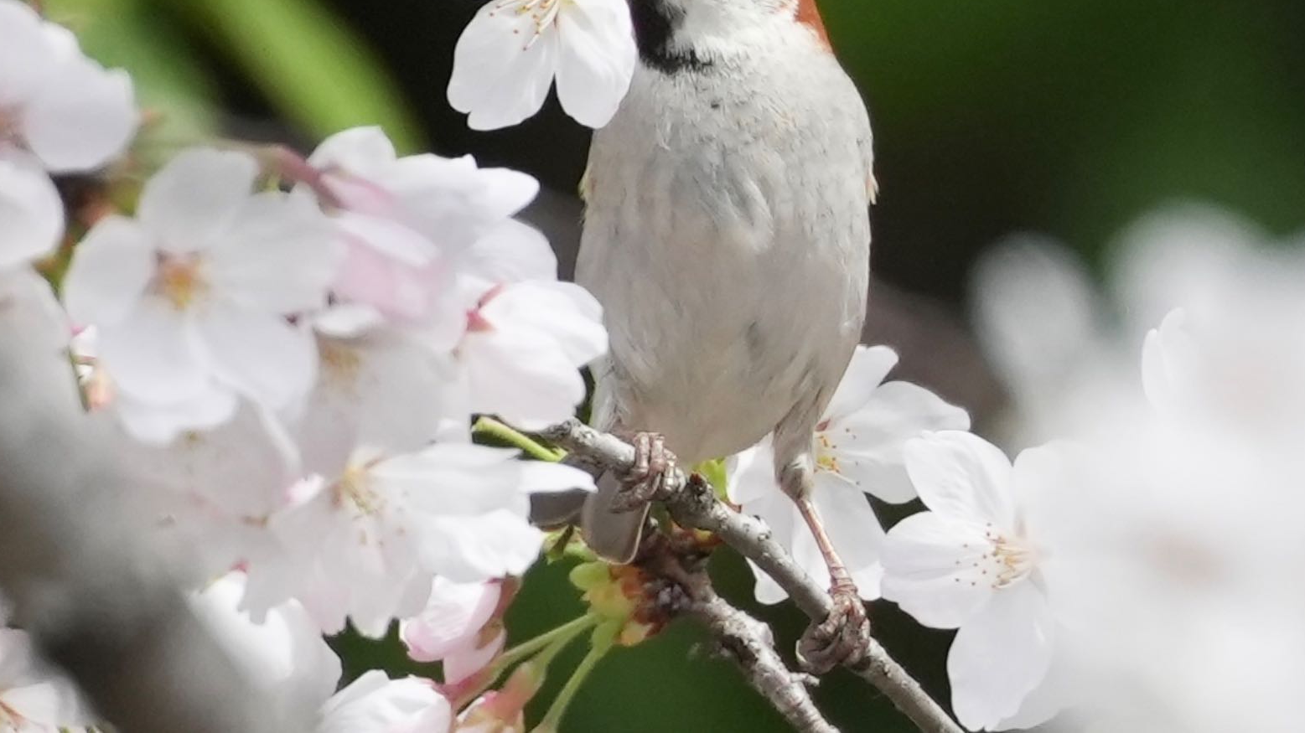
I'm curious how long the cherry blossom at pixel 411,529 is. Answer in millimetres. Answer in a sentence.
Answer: Judging from the image, the cherry blossom at pixel 411,529 is about 43 millimetres long.
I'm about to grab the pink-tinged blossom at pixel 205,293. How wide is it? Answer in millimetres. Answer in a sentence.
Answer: The physical width of the pink-tinged blossom at pixel 205,293 comes out to 35 millimetres.
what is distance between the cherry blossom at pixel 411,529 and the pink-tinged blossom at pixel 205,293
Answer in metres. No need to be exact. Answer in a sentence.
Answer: The distance from the cherry blossom at pixel 411,529 to the pink-tinged blossom at pixel 205,293 is 0.06 metres.
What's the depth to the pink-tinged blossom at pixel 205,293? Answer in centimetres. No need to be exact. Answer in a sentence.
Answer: The estimated depth of the pink-tinged blossom at pixel 205,293 from the camera is 41 centimetres.
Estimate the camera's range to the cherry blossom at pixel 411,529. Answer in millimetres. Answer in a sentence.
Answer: From where the picture was taken, the cherry blossom at pixel 411,529 is about 448 millimetres away.
